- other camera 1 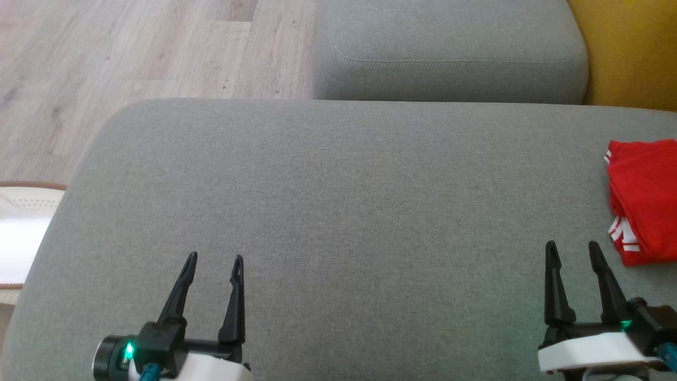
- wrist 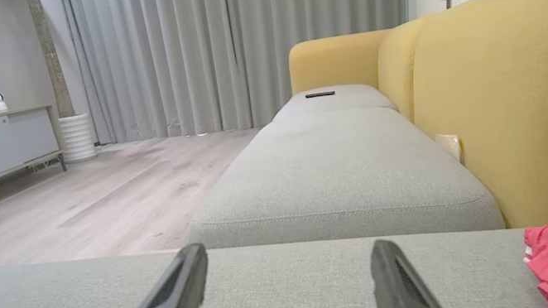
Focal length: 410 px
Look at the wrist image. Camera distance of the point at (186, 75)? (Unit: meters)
Around 3.99 metres

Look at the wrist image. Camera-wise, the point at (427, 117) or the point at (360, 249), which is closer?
The point at (360, 249)

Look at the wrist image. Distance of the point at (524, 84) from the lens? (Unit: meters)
Around 0.63 metres

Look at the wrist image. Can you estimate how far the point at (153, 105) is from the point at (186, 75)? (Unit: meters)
Around 0.45 metres

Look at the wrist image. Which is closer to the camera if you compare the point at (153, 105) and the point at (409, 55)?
The point at (409, 55)

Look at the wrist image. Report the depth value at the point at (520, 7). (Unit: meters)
Around 0.69 metres

